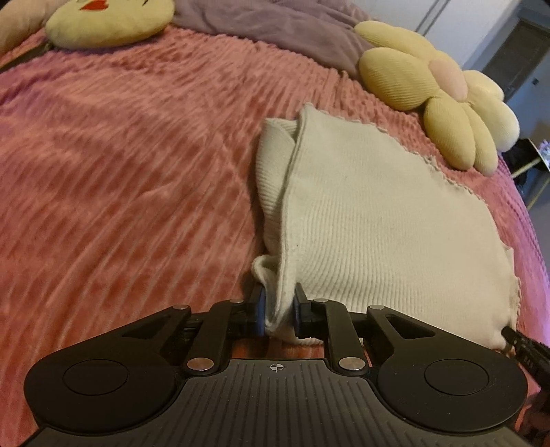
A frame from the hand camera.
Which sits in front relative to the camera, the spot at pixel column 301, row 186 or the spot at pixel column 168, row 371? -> I'd say the spot at pixel column 168, row 371.
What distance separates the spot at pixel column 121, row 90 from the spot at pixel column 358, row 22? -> Estimated: 683 mm.
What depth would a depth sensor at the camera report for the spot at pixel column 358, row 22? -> I'd say 538 mm.
